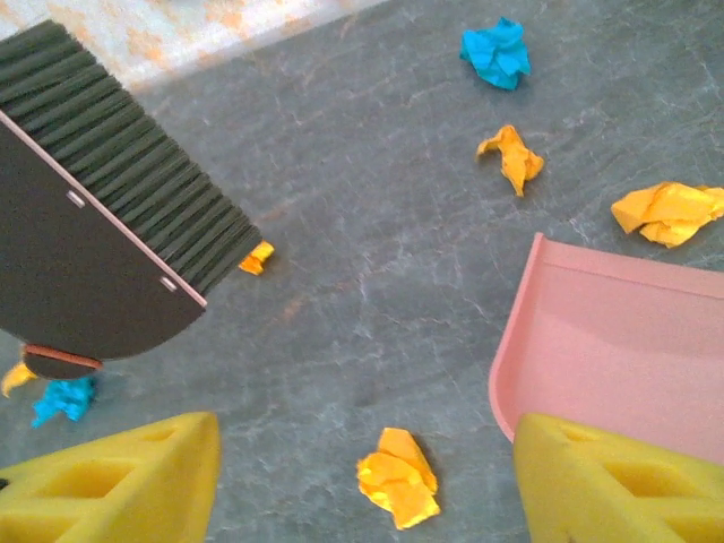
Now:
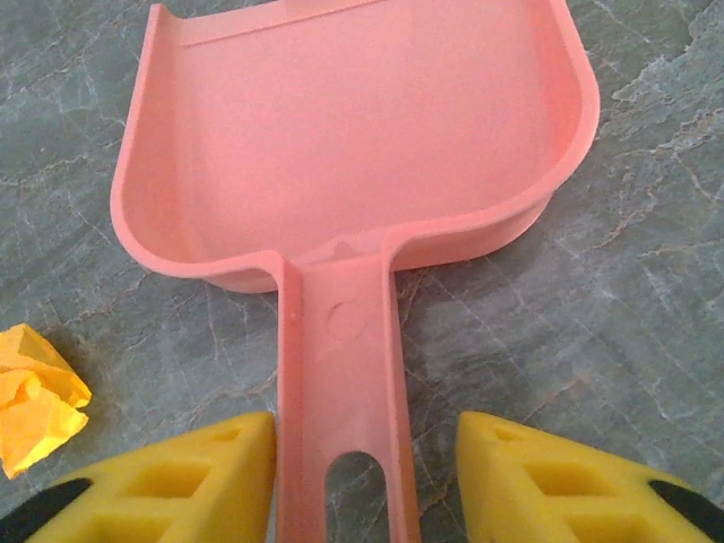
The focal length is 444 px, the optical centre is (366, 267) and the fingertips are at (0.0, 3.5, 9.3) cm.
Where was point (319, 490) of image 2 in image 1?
out of view
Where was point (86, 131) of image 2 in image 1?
[451, 304]
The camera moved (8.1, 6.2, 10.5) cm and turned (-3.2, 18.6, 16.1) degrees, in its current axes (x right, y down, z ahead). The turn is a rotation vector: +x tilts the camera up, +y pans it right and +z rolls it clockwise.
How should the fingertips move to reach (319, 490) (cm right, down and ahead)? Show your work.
Same point in image 1: out of view, so can't triangulate
Estimated depth ≈ 8.8 cm
Right of the camera = (x − centre x) × depth ÷ focal length = (319 − 366) × 8.8 ÷ 444 = -0.9 cm
Down from the camera = (y − centre y) × depth ÷ focal length = (490 − 267) × 8.8 ÷ 444 = 4.4 cm
From the fingertips = (right, down, depth) − fingertips = (-0.9, 4.4, 8.8) − (0.0, 3.5, 9.3) = (-0.9, 0.9, -0.5) cm
Is that point where the fingertips would close? yes
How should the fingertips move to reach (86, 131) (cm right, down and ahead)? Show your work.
Same point in image 1: (451, 304)
Lens distortion: small
Corrected for the turn = (451, 304) rotated by (3.2, -18.6, -16.1) degrees = (311, 274)
Shift in x = 311 − 86 = 225 px
Pixels from centre = 311 − 366 = -55 px
Depth = (focal length × move right − pixels from centre × move ahead) ÷ shift = (444 × 8.1 − (-55) × 10.5) ÷ 225 = (3596.4 − (-577.5)) ÷ 225 = 4173.9 ÷ 225 = 18.6 cm
Right of the camera ≈ -11.9 cm
Down from the camera ≈ -5.8 cm
From the fingertips = (right, down, depth) − fingertips = (-11.9, -5.8, 18.6) − (0.0, 3.5, 9.3) = (-11.9, -9.3, 9.3) cm
Is that point where the fingertips would close? no
